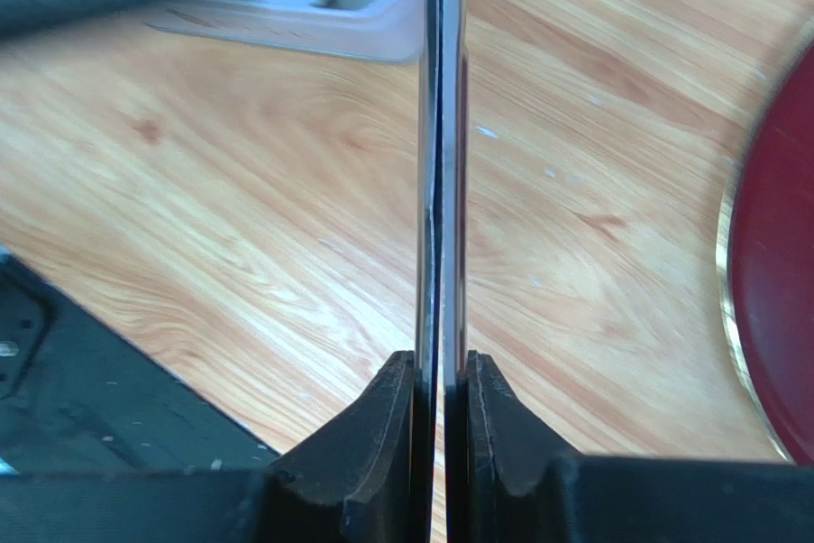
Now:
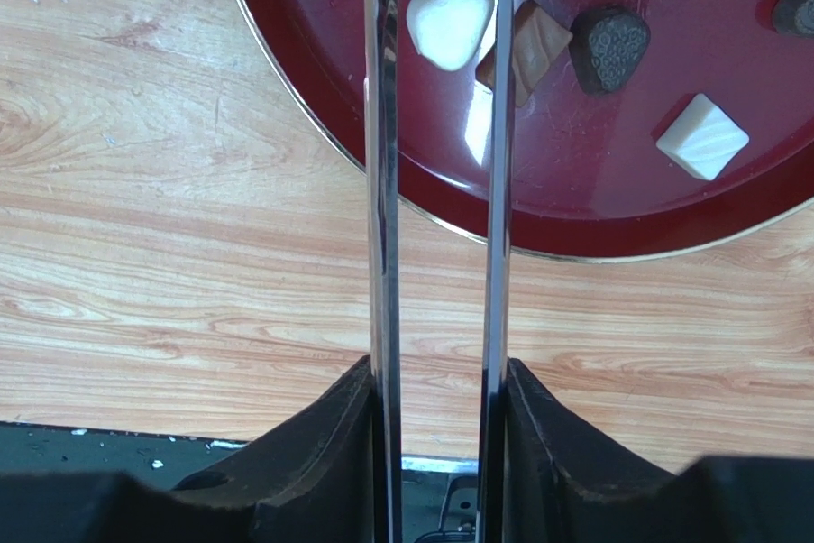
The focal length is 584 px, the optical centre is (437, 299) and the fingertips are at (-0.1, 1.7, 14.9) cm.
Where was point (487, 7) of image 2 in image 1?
out of view
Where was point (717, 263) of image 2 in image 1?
out of view
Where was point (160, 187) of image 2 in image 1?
[546, 330]
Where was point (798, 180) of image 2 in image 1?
out of view
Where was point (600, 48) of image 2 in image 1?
out of view
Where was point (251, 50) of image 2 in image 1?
[682, 267]
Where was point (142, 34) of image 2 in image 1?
[607, 223]
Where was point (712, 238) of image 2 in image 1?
out of view
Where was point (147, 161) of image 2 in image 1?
[548, 307]
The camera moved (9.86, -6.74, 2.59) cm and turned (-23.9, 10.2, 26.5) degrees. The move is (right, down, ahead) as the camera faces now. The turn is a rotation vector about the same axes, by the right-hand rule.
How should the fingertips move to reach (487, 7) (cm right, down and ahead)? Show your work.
Match in image 1: out of view, so can't triangulate
Depth ≈ 20.9 cm
Right of the camera = (x − centre x) × depth ÷ focal length = (487 − 437) × 20.9 ÷ 584 = 1.8 cm
Down from the camera = (y − centre y) × depth ÷ focal length = (7 − 299) × 20.9 ÷ 584 = -10.4 cm
From the fingertips = (right, down, depth) − fingertips = (1.8, -10.4, 20.9) − (-0.1, 1.7, 14.9) = (1.9, -12.1, 6.0) cm
If I closed now, would that point be between the fingertips? no
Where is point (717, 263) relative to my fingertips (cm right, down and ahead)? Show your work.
Match in image 1: out of view, so can't triangulate
Depth ≈ 28.9 cm
Right of the camera = (x − centre x) × depth ÷ focal length = (717 − 437) × 28.9 ÷ 584 = 13.9 cm
Down from the camera = (y − centre y) × depth ÷ focal length = (263 − 299) × 28.9 ÷ 584 = -1.8 cm
From the fingertips = (right, down, depth) − fingertips = (13.9, -1.8, 28.9) − (-0.1, 1.7, 14.9) = (14.0, -3.5, 14.0) cm
If I closed now, would that point be between the fingertips? no
